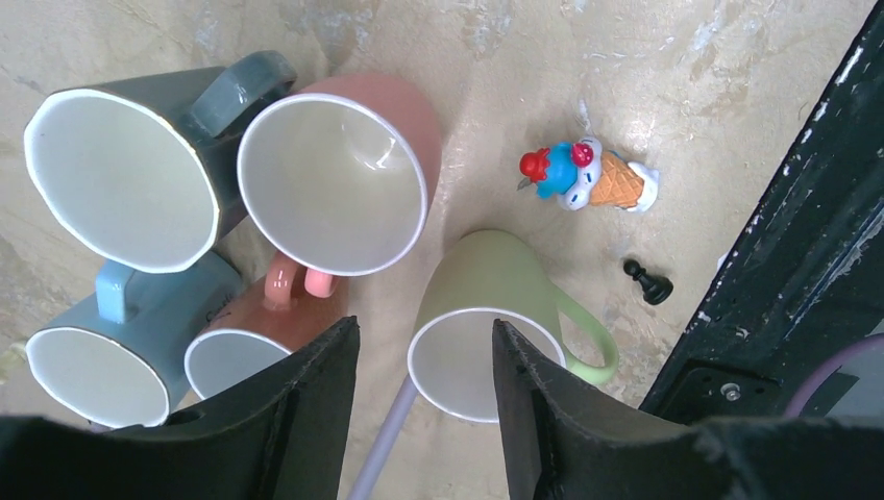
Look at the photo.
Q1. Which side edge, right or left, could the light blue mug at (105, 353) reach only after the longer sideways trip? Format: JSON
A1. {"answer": "right"}

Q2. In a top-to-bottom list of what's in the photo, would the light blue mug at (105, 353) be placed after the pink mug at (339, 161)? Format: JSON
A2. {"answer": "yes"}

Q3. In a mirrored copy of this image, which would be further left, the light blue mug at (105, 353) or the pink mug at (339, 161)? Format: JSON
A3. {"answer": "the pink mug"}

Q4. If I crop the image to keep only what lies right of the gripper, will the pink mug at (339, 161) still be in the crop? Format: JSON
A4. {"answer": "no"}

